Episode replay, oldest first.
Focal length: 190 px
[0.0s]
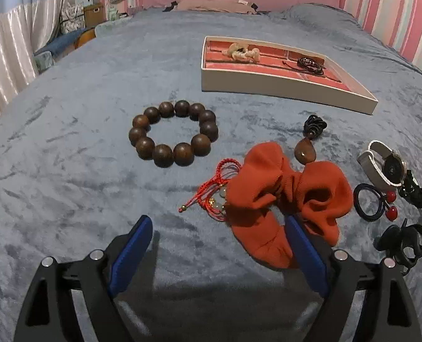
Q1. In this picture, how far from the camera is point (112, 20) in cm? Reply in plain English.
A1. 132.3 cm or so.

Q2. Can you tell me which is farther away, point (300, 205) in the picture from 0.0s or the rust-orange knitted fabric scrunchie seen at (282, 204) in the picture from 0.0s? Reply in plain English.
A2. The rust-orange knitted fabric scrunchie seen at (282, 204) in the picture from 0.0s, by depth.

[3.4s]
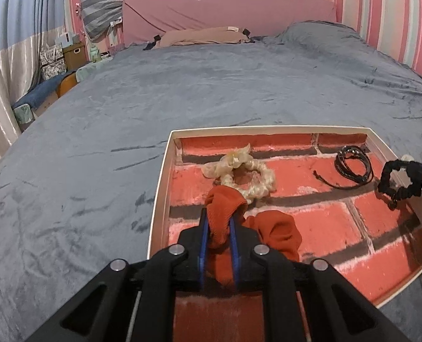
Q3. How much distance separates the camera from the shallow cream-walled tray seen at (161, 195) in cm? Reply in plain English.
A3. Around 17.5 cm.

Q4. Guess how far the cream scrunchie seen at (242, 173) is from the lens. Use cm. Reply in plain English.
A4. I'd estimate 22.3 cm.

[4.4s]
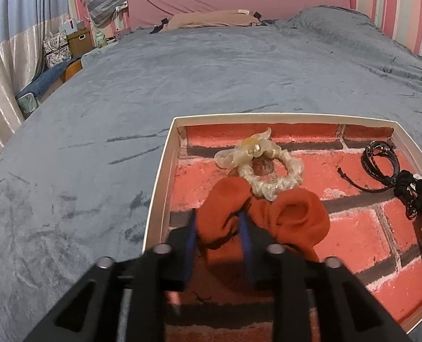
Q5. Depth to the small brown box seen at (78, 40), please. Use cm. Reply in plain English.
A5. About 118.5 cm.

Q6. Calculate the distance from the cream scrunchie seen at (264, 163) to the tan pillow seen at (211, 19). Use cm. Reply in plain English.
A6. It comes to 137.1 cm.

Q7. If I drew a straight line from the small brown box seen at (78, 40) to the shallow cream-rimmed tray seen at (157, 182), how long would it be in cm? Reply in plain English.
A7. About 203.7 cm apart.

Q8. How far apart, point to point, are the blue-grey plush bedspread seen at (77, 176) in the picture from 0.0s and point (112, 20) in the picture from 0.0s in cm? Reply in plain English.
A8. I'd say 212.8 cm.

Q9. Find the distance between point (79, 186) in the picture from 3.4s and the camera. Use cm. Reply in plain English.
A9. About 22.2 cm.

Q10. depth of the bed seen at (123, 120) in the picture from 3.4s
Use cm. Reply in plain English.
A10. The bed seen at (123, 120) in the picture from 3.4s sits about 34.6 cm away.

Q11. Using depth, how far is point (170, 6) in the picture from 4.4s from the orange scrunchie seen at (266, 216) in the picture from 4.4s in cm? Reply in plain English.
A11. The distance is about 172.0 cm.

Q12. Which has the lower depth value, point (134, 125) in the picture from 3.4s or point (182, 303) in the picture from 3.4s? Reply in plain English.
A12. That would be point (182, 303) in the picture from 3.4s.

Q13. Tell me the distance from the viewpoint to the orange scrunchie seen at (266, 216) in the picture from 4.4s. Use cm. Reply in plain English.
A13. The camera is 11.0 cm from the orange scrunchie seen at (266, 216) in the picture from 4.4s.

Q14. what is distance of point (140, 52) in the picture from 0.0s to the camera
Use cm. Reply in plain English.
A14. I'd estimate 39.2 cm.

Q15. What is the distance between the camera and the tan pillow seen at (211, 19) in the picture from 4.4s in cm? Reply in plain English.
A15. 104.7 cm or so.

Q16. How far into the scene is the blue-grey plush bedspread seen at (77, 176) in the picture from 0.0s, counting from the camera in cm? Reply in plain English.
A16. 16.1 cm from the camera.

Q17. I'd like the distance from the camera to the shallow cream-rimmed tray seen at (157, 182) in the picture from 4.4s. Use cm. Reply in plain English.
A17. Maybe 14.1 cm.

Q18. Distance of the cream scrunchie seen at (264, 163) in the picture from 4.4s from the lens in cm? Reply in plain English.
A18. The cream scrunchie seen at (264, 163) in the picture from 4.4s sits about 18.3 cm away.

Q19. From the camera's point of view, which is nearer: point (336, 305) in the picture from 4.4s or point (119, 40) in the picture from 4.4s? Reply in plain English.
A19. Point (336, 305) in the picture from 4.4s, I think.

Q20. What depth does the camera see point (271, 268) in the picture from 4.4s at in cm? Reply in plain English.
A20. Somewhere near 6.9 cm.

